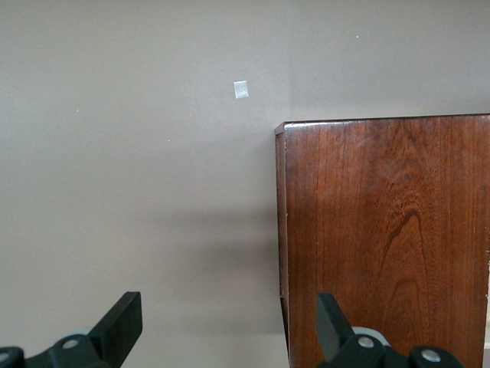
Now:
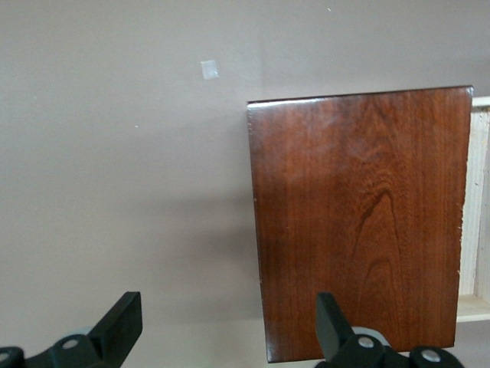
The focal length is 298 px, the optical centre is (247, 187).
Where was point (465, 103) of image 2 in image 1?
out of view
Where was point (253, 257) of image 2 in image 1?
[273, 272]
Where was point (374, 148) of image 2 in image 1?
[404, 170]
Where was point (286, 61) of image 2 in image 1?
[314, 84]
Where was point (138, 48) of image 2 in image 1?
[176, 68]
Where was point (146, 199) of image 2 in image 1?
[173, 210]
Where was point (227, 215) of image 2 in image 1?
[250, 229]
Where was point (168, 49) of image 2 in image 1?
[203, 69]
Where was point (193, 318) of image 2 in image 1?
[211, 330]
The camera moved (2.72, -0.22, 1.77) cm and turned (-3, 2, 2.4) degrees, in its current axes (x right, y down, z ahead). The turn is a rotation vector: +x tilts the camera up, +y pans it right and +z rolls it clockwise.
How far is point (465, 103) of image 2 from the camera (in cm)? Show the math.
In image 1: out of view, so can't triangulate
Estimated depth ≈ 33.4 cm
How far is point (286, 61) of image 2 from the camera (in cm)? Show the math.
In image 1: (314, 84)
Lens distortion: small
Without the rotation = (314, 84) rotated by (3, -2, -2.4) degrees = (300, 64)
Shift in x = 300 - 286 = 14 px
Pixels from centre = 300 - 247 = 53 px
Depth = (focal length * move right - pixels from centre * move ahead) / shift = (298 * 2.72 - 53 * 1.77) / 14 = (810.56 - 93.81) / 14 = 716.75 / 14 = 51.2 cm
